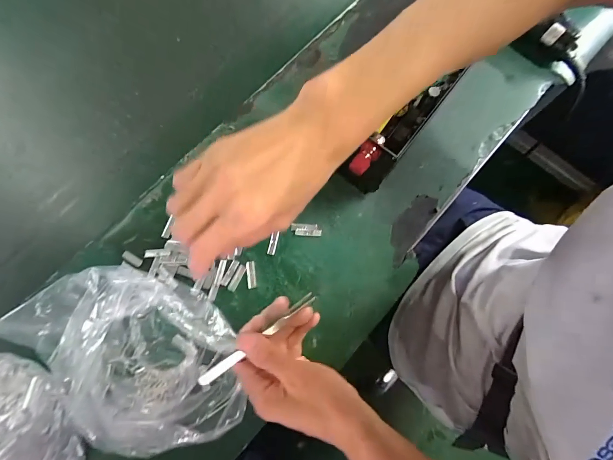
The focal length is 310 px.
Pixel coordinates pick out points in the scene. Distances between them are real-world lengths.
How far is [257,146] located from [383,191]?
210mm

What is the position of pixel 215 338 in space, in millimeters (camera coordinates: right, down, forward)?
(-91, 109, 316)

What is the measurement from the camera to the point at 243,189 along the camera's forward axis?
20.2 centimetres

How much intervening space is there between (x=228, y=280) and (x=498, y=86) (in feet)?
1.399

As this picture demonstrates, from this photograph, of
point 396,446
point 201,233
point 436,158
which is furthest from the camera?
point 436,158

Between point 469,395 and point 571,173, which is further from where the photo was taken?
point 571,173

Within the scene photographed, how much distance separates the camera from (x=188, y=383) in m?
0.321

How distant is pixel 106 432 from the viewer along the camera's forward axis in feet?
0.936

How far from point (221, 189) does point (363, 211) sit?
0.710 feet

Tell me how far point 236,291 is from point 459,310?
28.9 cm

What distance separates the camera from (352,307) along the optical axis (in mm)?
351

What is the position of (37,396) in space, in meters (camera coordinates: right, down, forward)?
(-0.222, 0.137, 0.258)

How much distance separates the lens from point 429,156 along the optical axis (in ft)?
1.262

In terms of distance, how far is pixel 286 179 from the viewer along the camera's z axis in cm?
21.1

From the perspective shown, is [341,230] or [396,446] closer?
[396,446]

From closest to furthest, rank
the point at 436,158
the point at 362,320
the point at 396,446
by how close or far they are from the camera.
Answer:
the point at 396,446 → the point at 362,320 → the point at 436,158

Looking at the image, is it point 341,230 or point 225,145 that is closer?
point 225,145

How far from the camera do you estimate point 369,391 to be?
0.912 m

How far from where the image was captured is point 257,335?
27.0 centimetres

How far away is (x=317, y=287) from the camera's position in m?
0.357

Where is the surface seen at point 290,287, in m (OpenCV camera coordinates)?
(-0.018, 0.065, 0.357)
